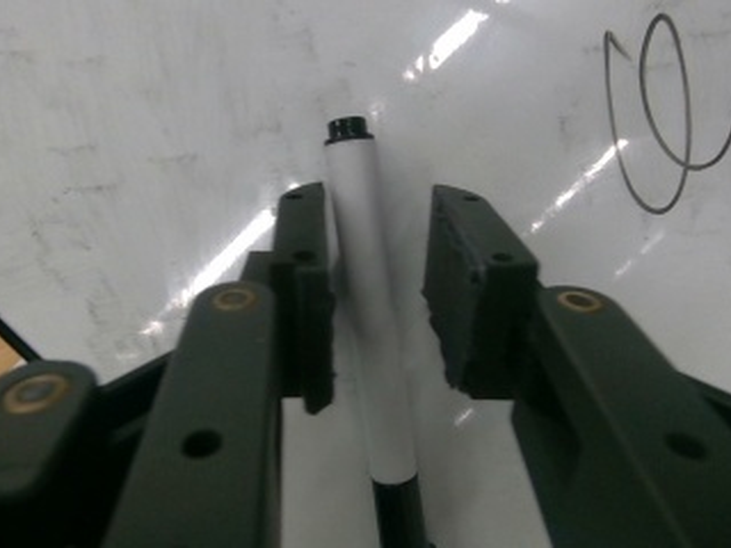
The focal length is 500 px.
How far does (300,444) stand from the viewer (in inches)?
4.46

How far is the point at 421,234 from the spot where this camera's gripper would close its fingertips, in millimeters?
13

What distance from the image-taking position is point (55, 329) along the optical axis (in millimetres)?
108

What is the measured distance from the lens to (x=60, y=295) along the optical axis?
0.353 feet

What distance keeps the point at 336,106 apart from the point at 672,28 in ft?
0.244

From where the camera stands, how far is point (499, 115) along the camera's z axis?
0.109 m

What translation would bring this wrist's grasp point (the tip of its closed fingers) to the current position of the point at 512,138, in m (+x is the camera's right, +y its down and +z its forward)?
(0.031, -0.025, 0.001)

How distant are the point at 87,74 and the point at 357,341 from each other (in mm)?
81

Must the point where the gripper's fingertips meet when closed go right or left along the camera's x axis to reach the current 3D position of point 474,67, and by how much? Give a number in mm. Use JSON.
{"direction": "right", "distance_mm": 23}

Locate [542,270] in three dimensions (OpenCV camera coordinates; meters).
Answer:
(0.040, -0.001, 0.113)

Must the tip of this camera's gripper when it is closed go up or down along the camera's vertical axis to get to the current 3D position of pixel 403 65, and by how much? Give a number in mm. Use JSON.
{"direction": "up", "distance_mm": 40}

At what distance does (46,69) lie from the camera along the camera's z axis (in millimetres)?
103

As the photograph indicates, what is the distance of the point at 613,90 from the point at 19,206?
0.434ft

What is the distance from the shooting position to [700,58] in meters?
0.110

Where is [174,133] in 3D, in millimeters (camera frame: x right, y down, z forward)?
(-41, -30, 105)

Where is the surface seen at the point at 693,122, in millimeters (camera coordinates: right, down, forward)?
(72, -33, 111)

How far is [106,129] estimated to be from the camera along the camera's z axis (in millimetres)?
105

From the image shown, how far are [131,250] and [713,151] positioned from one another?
0.428ft

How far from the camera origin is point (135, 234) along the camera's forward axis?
0.351 ft

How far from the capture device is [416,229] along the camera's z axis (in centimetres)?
11.0

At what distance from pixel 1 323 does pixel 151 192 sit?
0.149 ft

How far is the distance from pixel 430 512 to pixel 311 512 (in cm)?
2.8
